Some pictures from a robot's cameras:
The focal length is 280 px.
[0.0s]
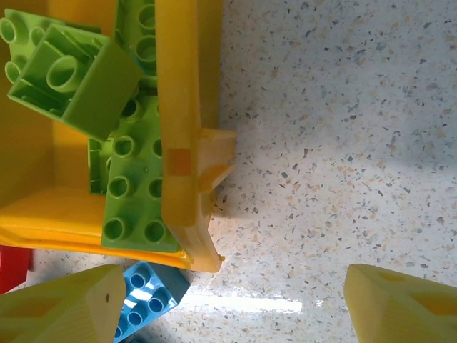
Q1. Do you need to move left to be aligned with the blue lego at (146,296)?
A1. Yes.

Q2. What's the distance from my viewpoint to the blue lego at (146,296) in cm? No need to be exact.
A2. 15 centimetres.

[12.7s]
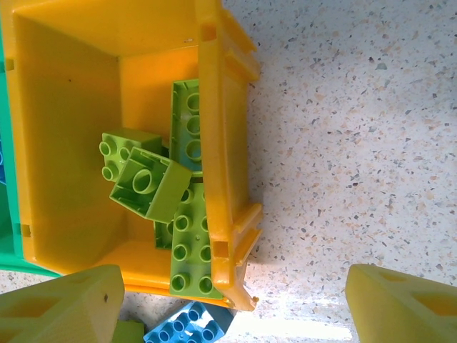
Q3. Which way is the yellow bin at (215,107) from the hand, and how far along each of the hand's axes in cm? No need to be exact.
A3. 1 centimetre to the left / 5 centimetres up / 5 centimetres forward.

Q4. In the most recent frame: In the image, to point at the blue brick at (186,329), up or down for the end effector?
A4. Down.

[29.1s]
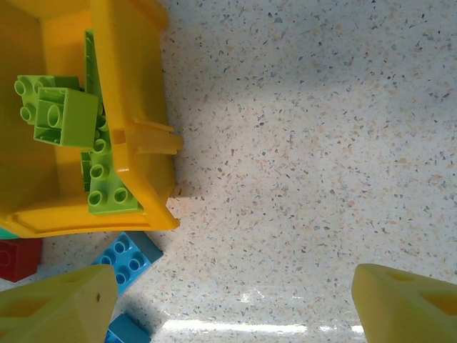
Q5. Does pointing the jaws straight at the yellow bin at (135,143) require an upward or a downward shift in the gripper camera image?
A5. Up.

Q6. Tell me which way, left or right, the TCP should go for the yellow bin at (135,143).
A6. Left.

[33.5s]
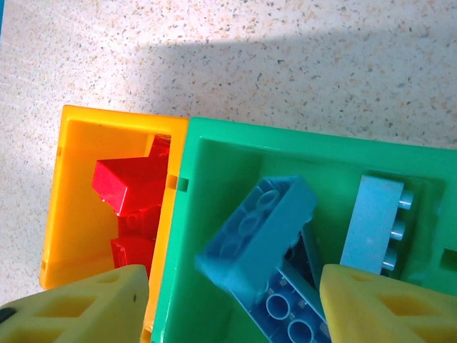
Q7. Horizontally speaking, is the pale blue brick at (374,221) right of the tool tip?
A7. Yes.

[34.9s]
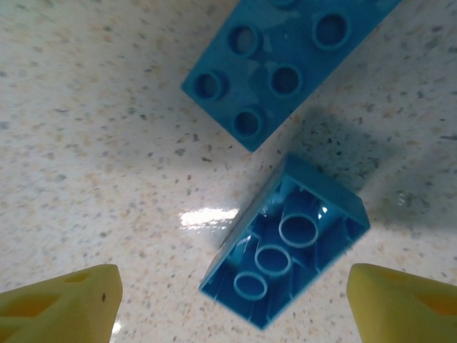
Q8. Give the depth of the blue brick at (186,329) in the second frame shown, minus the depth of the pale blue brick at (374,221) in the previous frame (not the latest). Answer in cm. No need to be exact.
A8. 6 centimetres.

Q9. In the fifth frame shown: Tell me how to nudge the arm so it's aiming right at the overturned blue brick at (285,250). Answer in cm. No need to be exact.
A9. 2 centimetres to the right / 1 centimetre up.

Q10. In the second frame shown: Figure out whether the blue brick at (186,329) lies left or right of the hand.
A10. Left.

